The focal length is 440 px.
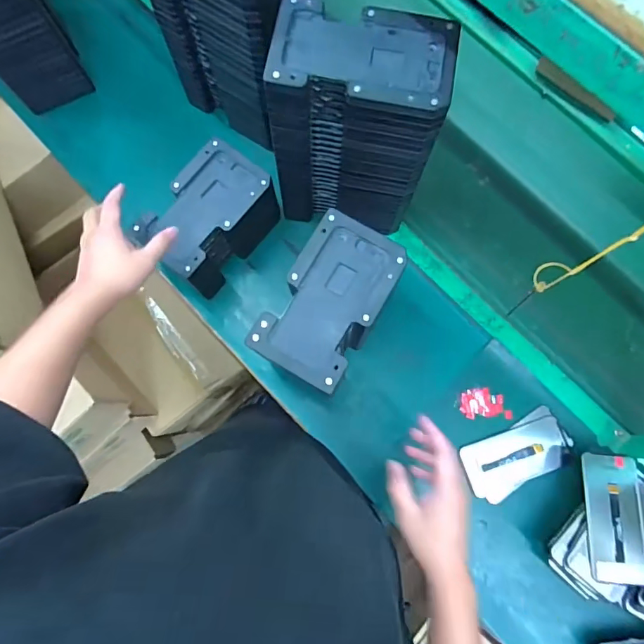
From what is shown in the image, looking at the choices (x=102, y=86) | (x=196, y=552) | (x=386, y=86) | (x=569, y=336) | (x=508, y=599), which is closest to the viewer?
(x=196, y=552)

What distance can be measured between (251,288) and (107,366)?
16.12 inches

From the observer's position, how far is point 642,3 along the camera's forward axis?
10.73 inches

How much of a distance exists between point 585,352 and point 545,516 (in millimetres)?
262

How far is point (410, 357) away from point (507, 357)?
0.150 m

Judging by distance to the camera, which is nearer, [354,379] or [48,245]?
[354,379]

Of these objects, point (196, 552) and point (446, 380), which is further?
point (446, 380)

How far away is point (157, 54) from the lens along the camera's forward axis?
3.001ft

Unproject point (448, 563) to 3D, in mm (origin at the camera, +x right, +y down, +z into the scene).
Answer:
(129, 247, 449)

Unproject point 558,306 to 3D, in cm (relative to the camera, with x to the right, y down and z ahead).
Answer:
(37.9, -2.4, 70.1)

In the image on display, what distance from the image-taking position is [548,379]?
68.1 cm

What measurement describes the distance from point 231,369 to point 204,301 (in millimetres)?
347

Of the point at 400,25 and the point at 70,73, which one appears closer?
the point at 400,25

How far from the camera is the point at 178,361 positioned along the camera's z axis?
1.013 meters

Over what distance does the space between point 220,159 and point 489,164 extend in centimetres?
44.8

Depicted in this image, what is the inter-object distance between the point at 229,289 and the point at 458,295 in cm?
37.1

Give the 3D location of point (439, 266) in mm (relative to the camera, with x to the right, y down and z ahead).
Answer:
(189, -89, 708)

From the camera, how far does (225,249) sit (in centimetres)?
71.8

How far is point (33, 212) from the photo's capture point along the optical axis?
0.870m

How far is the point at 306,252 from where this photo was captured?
51.5cm

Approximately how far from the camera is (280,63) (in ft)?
1.483

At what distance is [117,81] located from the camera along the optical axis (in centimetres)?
87.5

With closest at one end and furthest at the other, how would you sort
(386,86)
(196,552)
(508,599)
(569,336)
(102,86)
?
(196,552), (386,86), (508,599), (569,336), (102,86)
